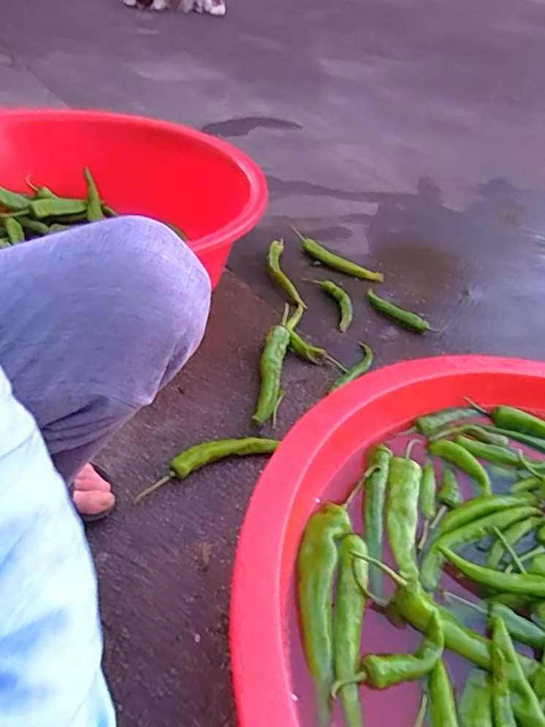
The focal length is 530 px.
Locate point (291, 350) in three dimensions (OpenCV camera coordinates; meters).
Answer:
(0.033, -0.022, 0.910)

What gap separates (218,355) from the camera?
0.888 meters

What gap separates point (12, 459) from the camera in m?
0.203

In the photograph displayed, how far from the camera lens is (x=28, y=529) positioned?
0.660 feet

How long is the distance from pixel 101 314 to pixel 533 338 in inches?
38.26

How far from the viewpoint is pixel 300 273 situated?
1132mm

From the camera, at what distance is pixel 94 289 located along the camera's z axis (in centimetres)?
33.4

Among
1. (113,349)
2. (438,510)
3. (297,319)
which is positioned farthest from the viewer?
(297,319)

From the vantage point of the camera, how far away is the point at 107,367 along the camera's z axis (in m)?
0.354

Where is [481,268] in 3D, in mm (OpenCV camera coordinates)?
(495, -226, 1267)

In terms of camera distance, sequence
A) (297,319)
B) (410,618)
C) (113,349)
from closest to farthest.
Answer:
(113,349), (410,618), (297,319)

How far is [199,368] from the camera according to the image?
855 mm

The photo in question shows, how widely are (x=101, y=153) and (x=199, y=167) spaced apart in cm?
21.6

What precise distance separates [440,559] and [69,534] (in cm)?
43.0

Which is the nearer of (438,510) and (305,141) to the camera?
(438,510)

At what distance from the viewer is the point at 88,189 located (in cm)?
111.7

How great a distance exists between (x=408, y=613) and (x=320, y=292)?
2.323ft

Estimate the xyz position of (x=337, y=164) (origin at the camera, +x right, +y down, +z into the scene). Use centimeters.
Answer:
(20.0, -60.9, 163.2)

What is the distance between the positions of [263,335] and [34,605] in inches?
29.90

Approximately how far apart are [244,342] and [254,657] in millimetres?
593

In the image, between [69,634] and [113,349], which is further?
[113,349]

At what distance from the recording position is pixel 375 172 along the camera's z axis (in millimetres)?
1592
